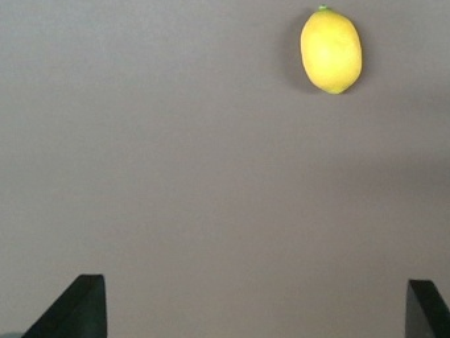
To pick up the lemon @ (330, 45), how wide is it across (inches)? 2.4 inches
Whats the length of the lemon @ (330, 45)
Use inches. 3.4 inches
depth from camera for the lemon @ (330, 45)
Use inches. 20.3 inches
